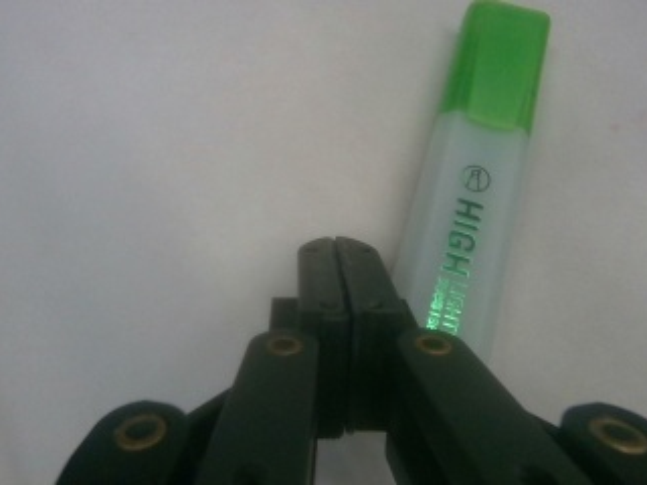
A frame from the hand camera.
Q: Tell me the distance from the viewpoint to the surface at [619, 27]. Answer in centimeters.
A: 13.9 cm
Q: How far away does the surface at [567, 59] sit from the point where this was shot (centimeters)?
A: 13.6 cm
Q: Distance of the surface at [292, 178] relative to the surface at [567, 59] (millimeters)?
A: 90 mm
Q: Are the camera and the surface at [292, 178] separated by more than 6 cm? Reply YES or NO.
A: YES
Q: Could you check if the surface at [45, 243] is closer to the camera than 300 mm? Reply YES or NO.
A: YES
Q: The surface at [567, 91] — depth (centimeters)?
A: 13.2 cm
